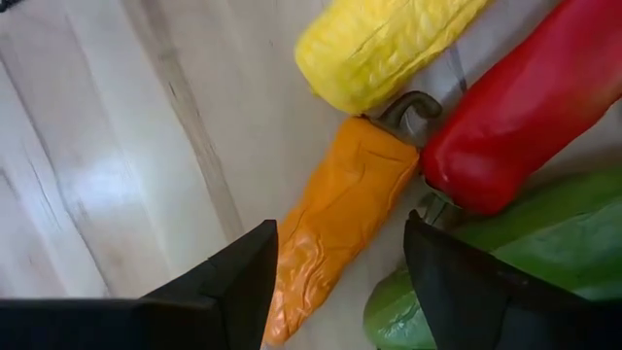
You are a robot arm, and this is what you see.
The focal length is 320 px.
Question: From the camera's view, a person staring at the long orange pepper located at (339,210) hears 'look at the green cucumber'. Which way do they turn, right or left?
Options: right | left
Answer: right

Question: Camera's-eye view: which sideways move, right or left, would carry the gripper clear of the green cucumber?
Options: left | right
Answer: left

Question: Suppose someone pokes the red pepper located at (526,107) so it slides left in the picture; does it go away from the centre or toward the centre of the frame?
Options: toward the centre | away from the centre
Answer: toward the centre

Question: Which is horizontally closer to the left edge of the image, the long orange pepper located at (339,210) or the red pepper located at (526,107)?
Options: the long orange pepper | the red pepper
Answer: the long orange pepper

Question: Scanning this photo from top to bottom, which do you reach first, the red pepper located at (526,107) or the green cucumber?
Options: the green cucumber | the red pepper
Answer: the red pepper

